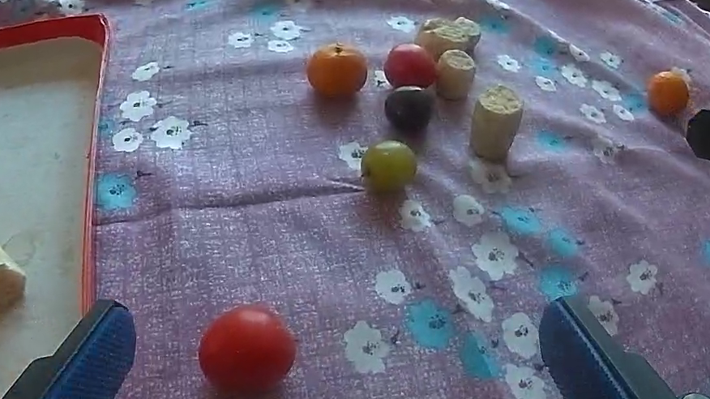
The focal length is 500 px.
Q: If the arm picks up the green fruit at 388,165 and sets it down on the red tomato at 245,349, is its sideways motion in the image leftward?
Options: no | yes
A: yes
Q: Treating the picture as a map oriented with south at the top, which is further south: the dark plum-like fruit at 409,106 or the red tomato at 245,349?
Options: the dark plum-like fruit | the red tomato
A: the dark plum-like fruit
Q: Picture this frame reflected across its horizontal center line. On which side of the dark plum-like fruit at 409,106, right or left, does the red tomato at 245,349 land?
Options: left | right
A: left
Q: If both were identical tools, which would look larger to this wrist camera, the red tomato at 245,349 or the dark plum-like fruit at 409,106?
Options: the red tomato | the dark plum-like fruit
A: the red tomato
